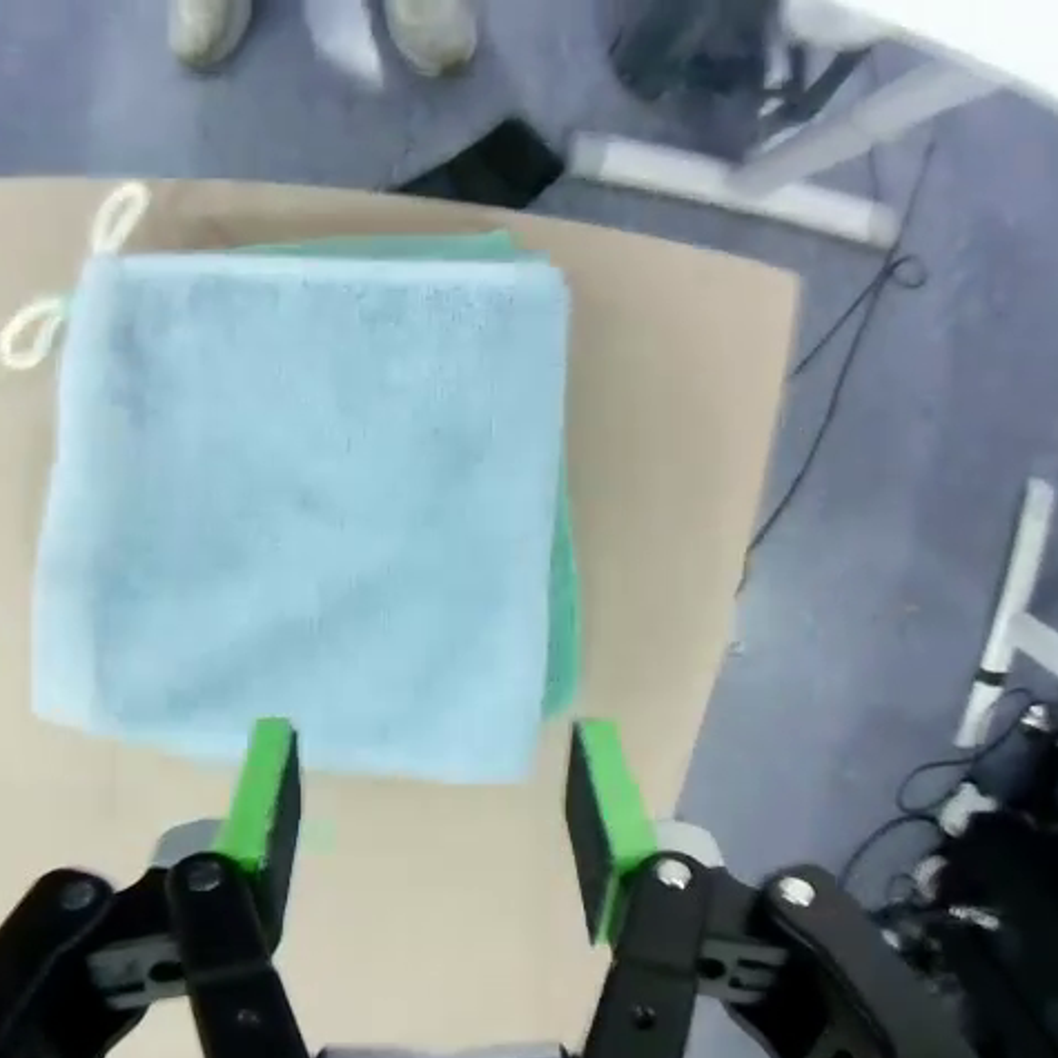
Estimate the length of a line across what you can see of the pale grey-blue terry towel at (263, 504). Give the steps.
Actual span ≈ 18.3 cm
Opposite edges: (50, 489), (552, 525)
Span in the image = sqrt((552 - 50)^2 + (525 - 489)^2) = 503 px
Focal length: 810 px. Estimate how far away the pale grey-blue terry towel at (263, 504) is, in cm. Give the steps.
Depth = focal length * actual span / span in the image = 810 * 18.3 / 503 = 29.5 cm
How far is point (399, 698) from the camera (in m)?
0.291
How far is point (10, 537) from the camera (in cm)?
33.1
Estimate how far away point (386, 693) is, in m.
0.291
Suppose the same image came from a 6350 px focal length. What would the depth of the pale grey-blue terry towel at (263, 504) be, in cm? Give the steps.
Depth = focal length * actual span / span in the image = 6350 * 18.3 / 503 = 231.0 cm
